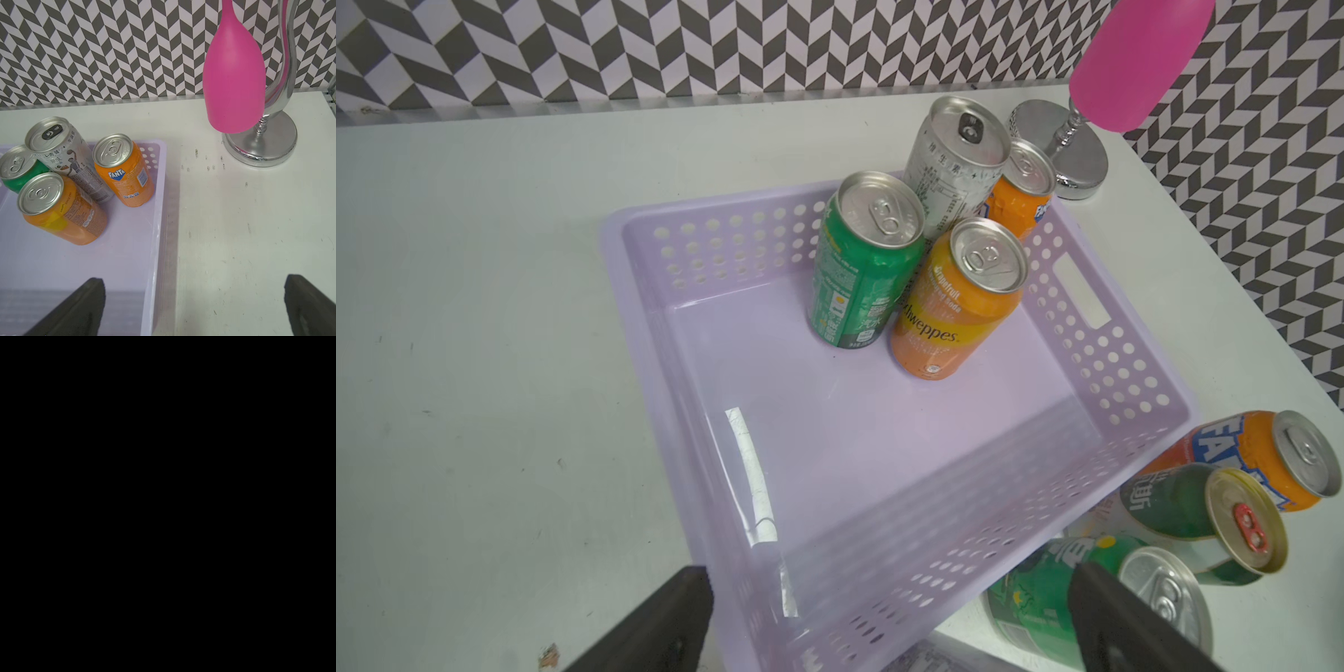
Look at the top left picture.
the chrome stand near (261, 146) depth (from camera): 14 in
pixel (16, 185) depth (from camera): 11 in
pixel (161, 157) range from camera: 11 in
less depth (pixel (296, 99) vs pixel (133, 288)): Pixel (133, 288)
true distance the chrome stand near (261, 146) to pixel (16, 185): 16 in
